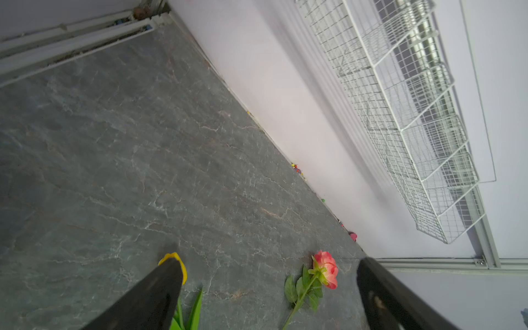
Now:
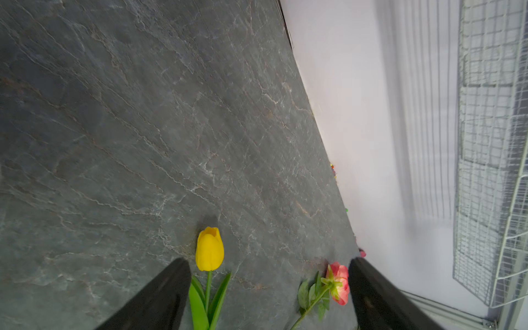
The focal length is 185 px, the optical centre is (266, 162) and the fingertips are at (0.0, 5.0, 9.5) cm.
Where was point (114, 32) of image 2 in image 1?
[45, 124]
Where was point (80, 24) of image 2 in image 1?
[14, 128]
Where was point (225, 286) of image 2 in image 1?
[198, 303]
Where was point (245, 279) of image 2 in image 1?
[221, 290]
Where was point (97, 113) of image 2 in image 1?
[42, 191]
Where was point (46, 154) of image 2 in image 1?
[4, 236]
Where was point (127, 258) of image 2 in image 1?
[94, 301]
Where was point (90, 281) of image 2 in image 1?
[62, 328]
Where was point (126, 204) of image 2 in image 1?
[84, 255]
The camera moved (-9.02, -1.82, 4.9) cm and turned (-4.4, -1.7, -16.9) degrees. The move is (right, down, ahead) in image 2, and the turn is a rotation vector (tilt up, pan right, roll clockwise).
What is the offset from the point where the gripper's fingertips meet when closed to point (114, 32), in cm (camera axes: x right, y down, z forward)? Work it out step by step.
Match in image 1: (45, 124)
Lens distortion: small
Without the rotation = (45, 124) rotated by (4.4, 1.7, 16.9) degrees = (73, 48)
Parallax in x = 73 − 114 = -41 px
Pixels from centre = 73 − 266 = -193 px
Depth = (focal length × move right − pixels from centre × move ahead) ÷ parallax = (185 × (-9.02) − (-193) × 4.9) ÷ (-41) = (-1668.7 − (-945.7)) ÷ (-41) = -723 ÷ (-41) = 17.6 cm
Right of the camera ≈ -14.5 cm
Down from the camera ≈ -11.6 cm
Offset = (right, down, depth) − fingertips = (-14.5, -11.6, 17.6) − (0.0, 5.0, 9.5) = (-14.5, -16.6, 8.1) cm
If I closed now, would that point be between the fingertips? no
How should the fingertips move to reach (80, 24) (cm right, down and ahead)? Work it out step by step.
Match in image 1: (14, 128)
Lens distortion: small
Without the rotation = (14, 128) rotated by (4.4, 1.7, 16.9) degrees = (44, 44)
Parallax in x = 44 − 80 = -36 px
Pixels from centre = 44 − 266 = -222 px
Depth = (focal length × move right − pixels from centre × move ahead) ÷ parallax = (185 × (-9.02) − (-222) × 4.9) ÷ (-36) = (-1668.7 − (-1087.8)) ÷ (-36) = -580.9 ÷ (-36) = 16.1 cm
Right of the camera ≈ -16.2 cm
Down from the camera ≈ -11.3 cm
Offset = (right, down, depth) − fingertips = (-16.2, -11.3, 16.1) − (0.0, 5.0, 9.5) = (-16.2, -16.3, 6.6) cm
If I closed now, would that point be between the fingertips? no
